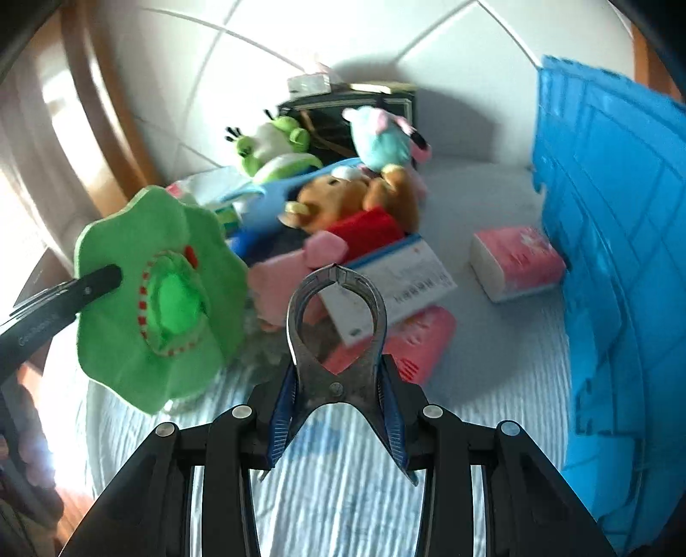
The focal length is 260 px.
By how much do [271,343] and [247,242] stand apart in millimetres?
165

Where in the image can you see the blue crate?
[609, 266]

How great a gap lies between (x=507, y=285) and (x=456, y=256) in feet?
0.34

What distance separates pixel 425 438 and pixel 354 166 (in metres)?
0.37

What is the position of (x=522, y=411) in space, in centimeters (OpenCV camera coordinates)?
(19.2, 12.4, 20.6)

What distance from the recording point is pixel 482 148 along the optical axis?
0.51 m

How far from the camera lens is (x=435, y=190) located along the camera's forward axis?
0.46 metres

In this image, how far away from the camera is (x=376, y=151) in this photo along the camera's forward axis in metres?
0.33

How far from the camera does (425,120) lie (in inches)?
19.88

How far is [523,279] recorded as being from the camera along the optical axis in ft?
0.84

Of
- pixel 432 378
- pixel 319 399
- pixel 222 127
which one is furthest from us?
pixel 222 127

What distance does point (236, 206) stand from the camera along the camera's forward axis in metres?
0.38

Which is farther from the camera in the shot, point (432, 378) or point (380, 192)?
point (380, 192)

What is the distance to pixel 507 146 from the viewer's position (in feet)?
1.59

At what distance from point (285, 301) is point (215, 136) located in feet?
2.27

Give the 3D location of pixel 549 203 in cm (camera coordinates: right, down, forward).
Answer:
(30.3, -12.7, 27.2)

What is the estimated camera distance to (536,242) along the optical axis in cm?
27.5

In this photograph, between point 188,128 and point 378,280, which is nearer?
point 378,280
